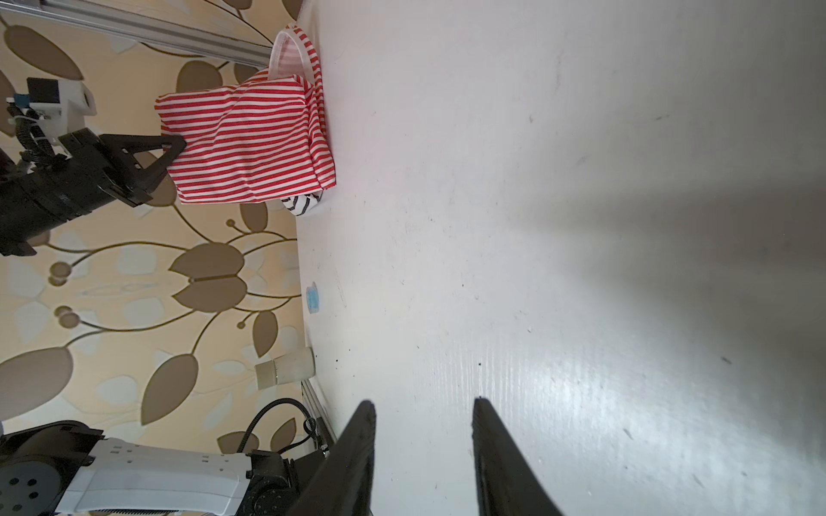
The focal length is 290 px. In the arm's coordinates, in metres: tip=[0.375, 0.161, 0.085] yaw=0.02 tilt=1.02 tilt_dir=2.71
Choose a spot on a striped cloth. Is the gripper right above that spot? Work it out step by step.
Striped cloth: pixel (256, 155)
Spot straight below the gripper: (554, 354)
Gap right in the picture ≈ -0.421 m
Gap up in the picture ≈ 0.156 m
Picture right, in the arm's axes = (cos(yaw), sin(yaw)) = (cos(0.02), sin(0.02)) = (1.000, 0.020)
Picture up, in the arm's axes = (-sin(yaw), cos(yaw)) = (-0.020, 1.000)
Move = gap right * picture right + gap up * picture up = -0.421 * (1.000, 0.020) + 0.156 * (-0.020, 1.000) = (-0.424, 0.148) m
New position = tip + move = (0.375, 0.161) + (-0.424, 0.148) = (-0.049, 0.309) m
Length of the move = sqrt((-0.424)^2 + 0.148^2) = 0.449 m
Lined up (within 0.02 m)? 0.449 >= 0.02, so no
